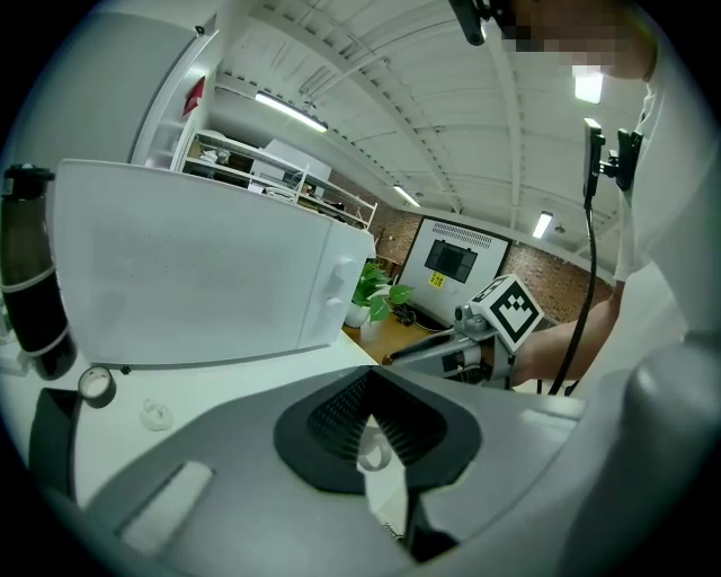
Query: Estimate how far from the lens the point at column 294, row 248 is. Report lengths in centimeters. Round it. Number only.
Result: 22
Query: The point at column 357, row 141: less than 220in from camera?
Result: yes
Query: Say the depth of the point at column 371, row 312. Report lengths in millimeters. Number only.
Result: 387
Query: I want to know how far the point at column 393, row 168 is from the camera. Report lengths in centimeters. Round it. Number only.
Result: 352
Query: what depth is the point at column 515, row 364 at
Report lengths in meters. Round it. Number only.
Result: 0.16
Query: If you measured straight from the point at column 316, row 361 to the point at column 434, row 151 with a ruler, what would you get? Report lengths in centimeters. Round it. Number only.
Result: 349
